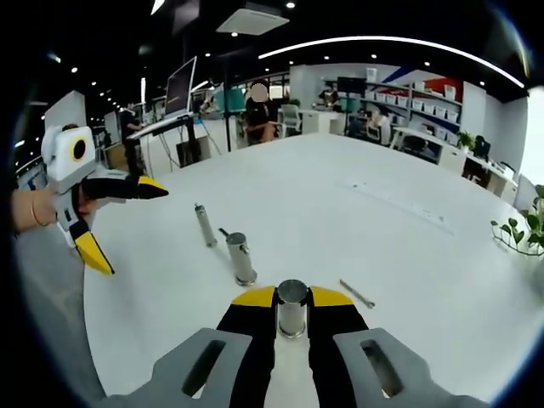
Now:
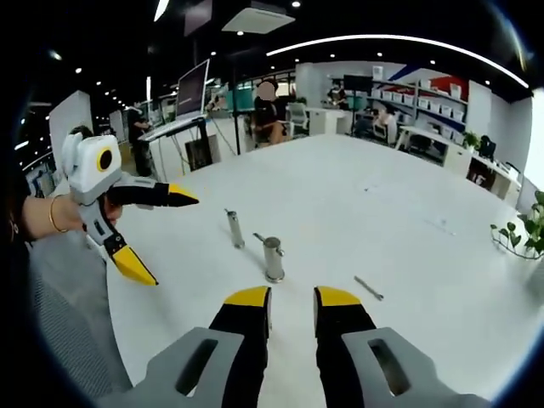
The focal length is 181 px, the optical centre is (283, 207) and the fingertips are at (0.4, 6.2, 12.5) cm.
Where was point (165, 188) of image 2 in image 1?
[135, 179]
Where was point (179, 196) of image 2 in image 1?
[149, 187]
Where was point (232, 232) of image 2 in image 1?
[202, 229]
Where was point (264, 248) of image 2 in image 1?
[228, 245]
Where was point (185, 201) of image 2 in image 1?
[155, 192]
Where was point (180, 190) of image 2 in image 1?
[150, 181]
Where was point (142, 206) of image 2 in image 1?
[116, 199]
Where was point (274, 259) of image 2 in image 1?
[242, 259]
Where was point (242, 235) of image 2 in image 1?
[213, 232]
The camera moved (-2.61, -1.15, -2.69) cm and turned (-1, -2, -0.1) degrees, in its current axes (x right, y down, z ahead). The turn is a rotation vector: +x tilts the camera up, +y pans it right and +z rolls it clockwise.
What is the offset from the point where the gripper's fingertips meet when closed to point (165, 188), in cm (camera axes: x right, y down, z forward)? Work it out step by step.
Match in image 1: (135, 179)
Lens distortion: too large to triangulate
Depth by eye ≈ 20.4 cm
Right of the camera ≈ -15.9 cm
Down from the camera ≈ -2.6 cm
From the fingertips = (right, down, depth) - fingertips = (-15.9, -2.6, 20.4) - (0.4, 6.2, 12.5) = (-16.3, -8.8, 7.9) cm
Would the fingertips close on that exact spot? no
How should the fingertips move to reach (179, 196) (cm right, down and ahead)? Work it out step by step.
Match in image 1: (149, 187)
Lens distortion: too large to triangulate
Depth by eye ≈ 21.5 cm
Right of the camera ≈ -14.0 cm
Down from the camera ≈ -1.4 cm
From the fingertips = (right, down, depth) - fingertips = (-14.0, -1.4, 21.5) - (0.4, 6.2, 12.5) = (-14.4, -7.6, 9.0) cm
Would the fingertips close on that exact spot? no
